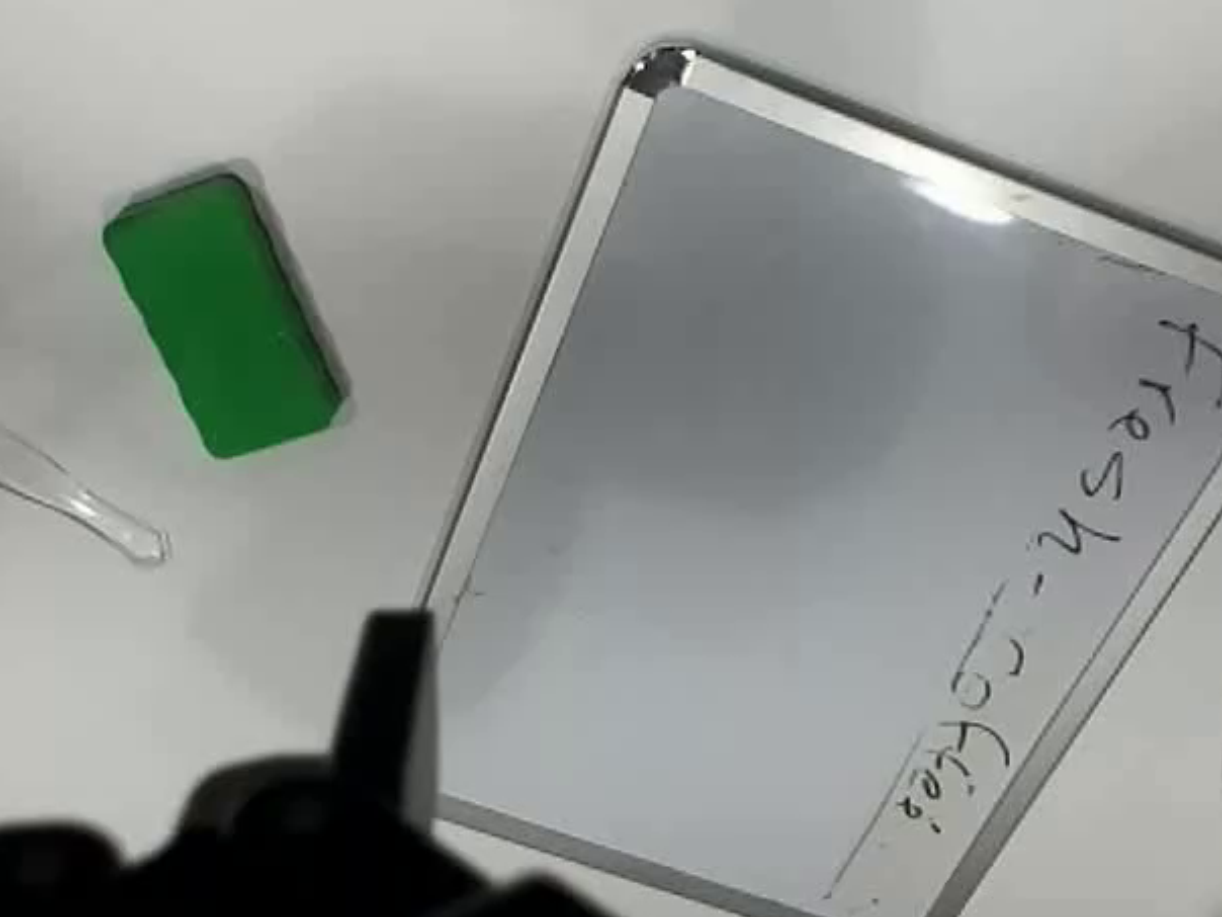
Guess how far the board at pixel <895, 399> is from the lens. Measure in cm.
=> Looks like 57.4 cm.
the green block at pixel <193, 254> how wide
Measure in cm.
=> About 5.7 cm across.
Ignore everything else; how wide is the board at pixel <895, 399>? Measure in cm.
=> 28.1 cm or so.
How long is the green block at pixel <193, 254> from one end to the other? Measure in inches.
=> Roughly 4.1 in at its longest.
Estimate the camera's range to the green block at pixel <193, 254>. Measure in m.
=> I'd say 0.550 m.
